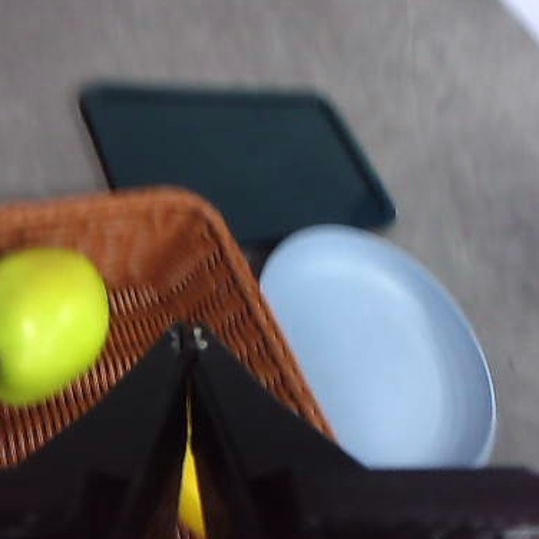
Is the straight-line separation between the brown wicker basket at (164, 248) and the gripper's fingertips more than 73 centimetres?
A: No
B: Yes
A
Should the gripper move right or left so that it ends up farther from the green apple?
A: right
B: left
A
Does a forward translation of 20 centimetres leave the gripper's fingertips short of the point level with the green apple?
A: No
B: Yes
A
